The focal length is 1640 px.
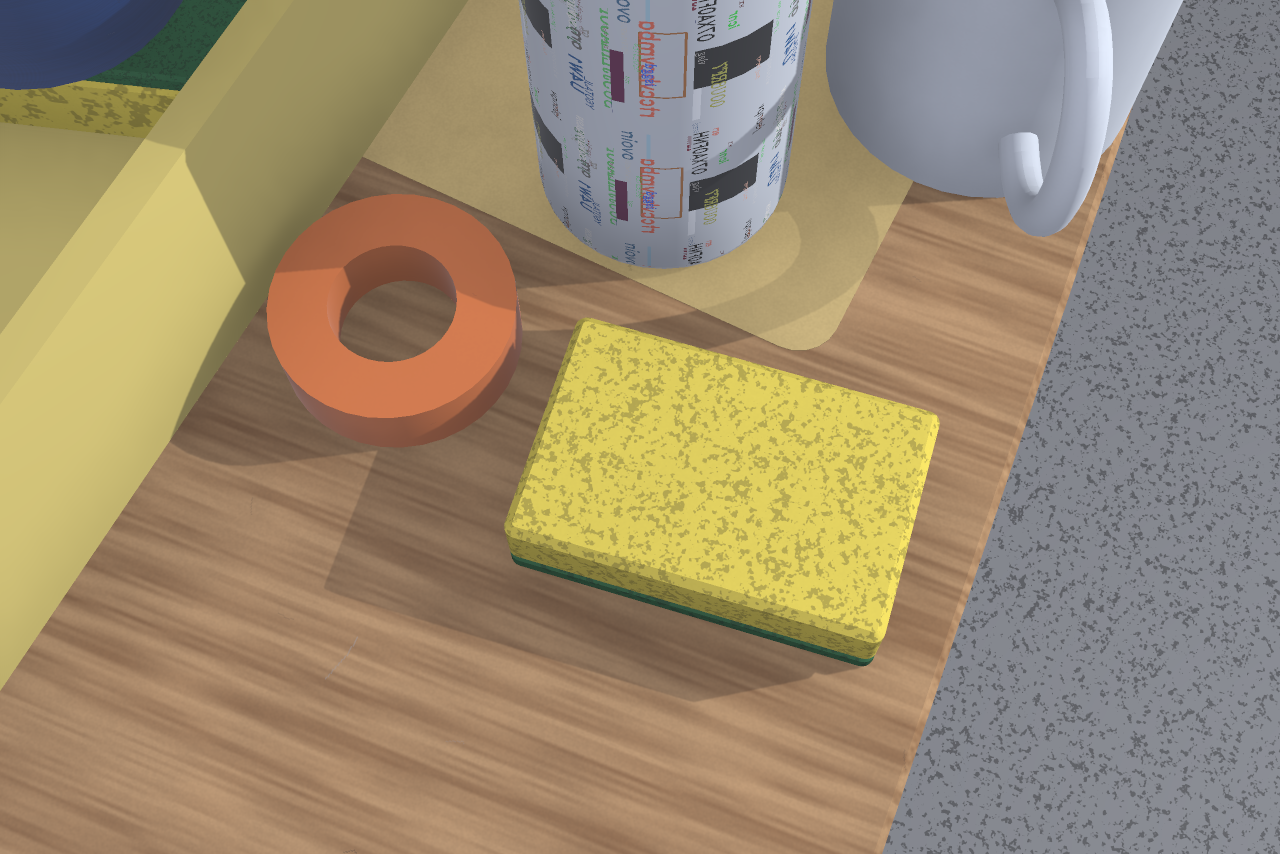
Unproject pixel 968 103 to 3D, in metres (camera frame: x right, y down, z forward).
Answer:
(0.080, -0.078, 0.398)

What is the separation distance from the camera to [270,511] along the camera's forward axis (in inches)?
15.90

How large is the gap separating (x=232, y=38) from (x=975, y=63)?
17.0 centimetres

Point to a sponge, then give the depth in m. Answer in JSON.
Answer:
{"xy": [723, 490], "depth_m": 0.379}

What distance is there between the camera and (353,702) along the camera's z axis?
15.18 inches

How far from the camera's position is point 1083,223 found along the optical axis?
433 millimetres

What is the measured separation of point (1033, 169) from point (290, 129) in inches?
7.14

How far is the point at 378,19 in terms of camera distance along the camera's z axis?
1.359ft

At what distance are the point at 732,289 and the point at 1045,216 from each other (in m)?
0.086

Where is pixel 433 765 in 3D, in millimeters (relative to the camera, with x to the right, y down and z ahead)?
(-48, 78, 380)

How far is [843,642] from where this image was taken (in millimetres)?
373

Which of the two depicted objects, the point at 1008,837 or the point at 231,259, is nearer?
the point at 231,259

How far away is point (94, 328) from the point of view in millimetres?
354

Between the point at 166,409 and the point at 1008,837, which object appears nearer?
the point at 166,409

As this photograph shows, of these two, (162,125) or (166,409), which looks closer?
(162,125)

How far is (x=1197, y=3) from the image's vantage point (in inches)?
57.10

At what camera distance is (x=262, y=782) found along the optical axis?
379 mm

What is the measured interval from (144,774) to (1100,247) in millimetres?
1121
